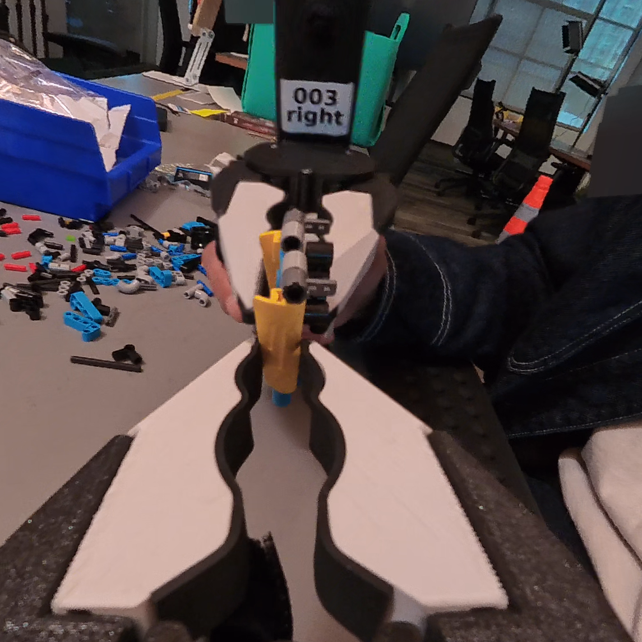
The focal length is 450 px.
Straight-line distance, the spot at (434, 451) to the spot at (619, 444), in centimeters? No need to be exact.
Roughly 33 cm in a straight line.

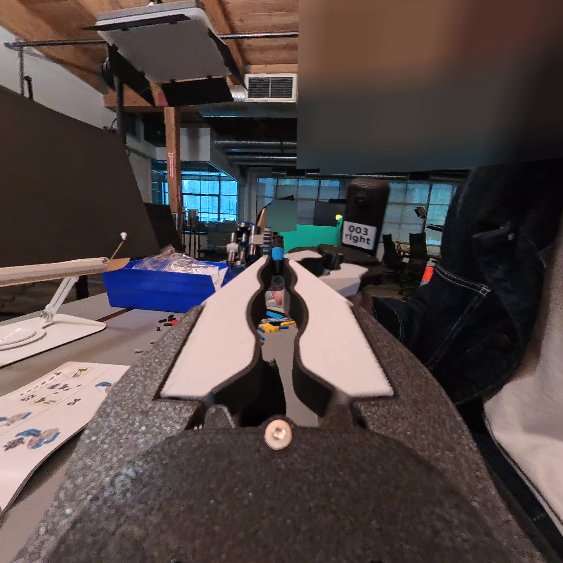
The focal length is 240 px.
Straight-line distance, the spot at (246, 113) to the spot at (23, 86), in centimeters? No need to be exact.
Roughly 271 cm in a straight line.

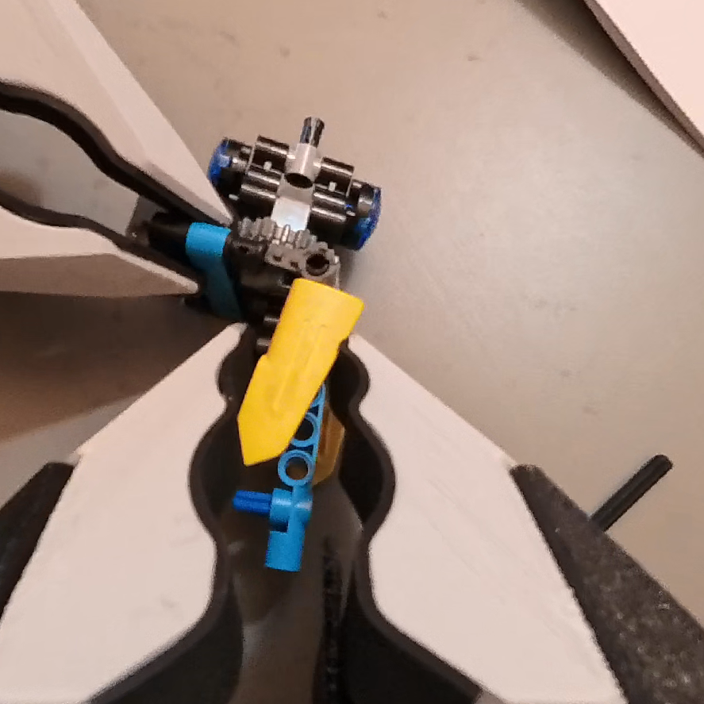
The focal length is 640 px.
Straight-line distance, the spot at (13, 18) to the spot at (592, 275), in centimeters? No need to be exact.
Roughly 14 cm in a straight line.

